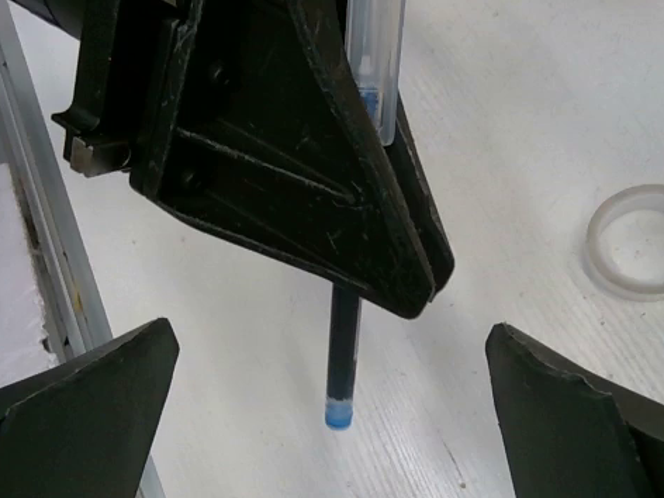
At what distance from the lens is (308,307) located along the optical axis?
0.300m

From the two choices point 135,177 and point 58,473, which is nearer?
point 58,473

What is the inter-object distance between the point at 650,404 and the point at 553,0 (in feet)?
0.868

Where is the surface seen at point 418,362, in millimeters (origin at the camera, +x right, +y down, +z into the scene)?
(43, 56, 271)

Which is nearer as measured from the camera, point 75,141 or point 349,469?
point 75,141

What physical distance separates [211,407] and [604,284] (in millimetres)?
214

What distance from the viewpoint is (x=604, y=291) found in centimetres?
24.7

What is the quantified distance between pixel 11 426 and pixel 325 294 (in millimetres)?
223

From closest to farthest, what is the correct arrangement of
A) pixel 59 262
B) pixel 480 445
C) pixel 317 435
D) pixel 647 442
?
pixel 647 442
pixel 480 445
pixel 317 435
pixel 59 262

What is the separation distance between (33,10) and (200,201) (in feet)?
0.250

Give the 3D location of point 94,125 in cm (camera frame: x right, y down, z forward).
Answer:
(-5.9, -3.1, 14.2)

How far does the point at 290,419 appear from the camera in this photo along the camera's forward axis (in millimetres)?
288

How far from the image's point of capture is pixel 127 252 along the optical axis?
35.7 cm

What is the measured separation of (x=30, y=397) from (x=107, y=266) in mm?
285

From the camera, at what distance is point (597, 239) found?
0.254m

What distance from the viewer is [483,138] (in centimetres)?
28.8

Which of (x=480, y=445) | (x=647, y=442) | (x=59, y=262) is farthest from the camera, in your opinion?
(x=59, y=262)

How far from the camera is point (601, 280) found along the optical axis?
0.248m

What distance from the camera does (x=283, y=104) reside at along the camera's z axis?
140 mm

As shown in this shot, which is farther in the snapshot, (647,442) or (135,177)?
(135,177)

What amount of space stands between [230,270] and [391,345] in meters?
0.108

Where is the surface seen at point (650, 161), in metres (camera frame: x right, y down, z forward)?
(0.150, -0.041, 0.254)

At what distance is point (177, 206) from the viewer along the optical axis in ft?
0.501
